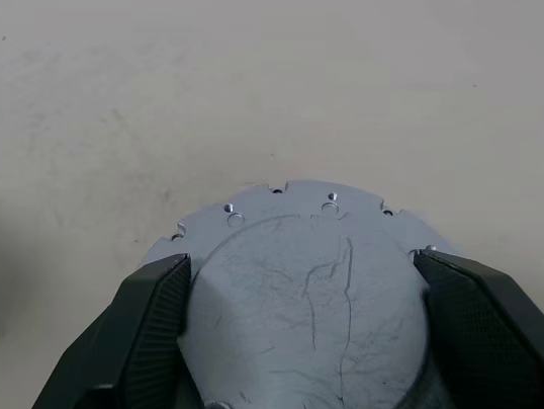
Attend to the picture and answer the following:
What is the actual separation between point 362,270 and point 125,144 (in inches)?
5.49

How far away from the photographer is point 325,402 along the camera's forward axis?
0.247 feet

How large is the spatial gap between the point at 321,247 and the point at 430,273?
2.5 cm

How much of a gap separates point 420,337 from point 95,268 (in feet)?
0.374

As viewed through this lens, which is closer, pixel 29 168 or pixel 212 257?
pixel 212 257

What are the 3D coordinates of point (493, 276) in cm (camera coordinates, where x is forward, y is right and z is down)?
(7.6, 4.2, 1.4)

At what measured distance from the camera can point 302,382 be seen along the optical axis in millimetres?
77

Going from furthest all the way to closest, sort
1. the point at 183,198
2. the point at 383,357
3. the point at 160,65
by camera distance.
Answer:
the point at 160,65 > the point at 183,198 > the point at 383,357

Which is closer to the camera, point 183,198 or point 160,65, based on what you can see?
point 183,198

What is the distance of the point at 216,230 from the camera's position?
0.347 ft

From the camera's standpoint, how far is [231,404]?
0.247 feet

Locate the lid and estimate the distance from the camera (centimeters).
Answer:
(304, 324), 8.5 centimeters

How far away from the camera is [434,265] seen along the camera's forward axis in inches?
3.55

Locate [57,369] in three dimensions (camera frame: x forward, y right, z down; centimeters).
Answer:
(6.0, -3.3, 2.6)

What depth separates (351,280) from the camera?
0.091m

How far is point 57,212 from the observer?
164 mm

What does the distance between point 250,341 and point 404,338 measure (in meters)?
0.032

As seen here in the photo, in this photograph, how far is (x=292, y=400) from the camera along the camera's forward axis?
0.247ft
